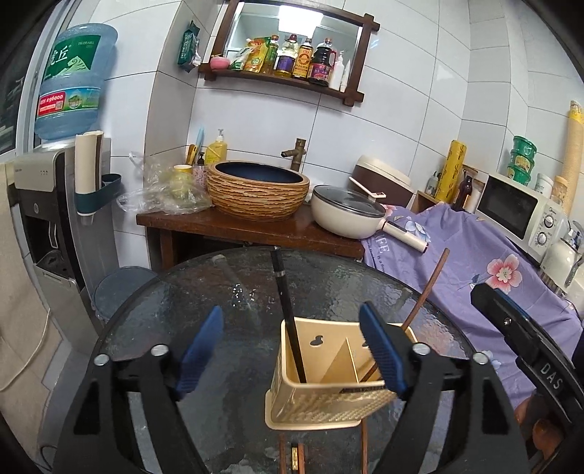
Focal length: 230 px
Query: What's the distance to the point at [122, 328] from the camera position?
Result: 27.9 centimeters
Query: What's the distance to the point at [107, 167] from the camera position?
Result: 56.2 centimeters
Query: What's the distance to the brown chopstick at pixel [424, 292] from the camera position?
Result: 21.0 centimeters
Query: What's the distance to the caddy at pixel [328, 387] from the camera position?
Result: 14.4 centimeters
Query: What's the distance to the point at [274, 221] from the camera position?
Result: 77.3 centimeters
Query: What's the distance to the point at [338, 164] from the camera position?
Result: 106.2 centimeters
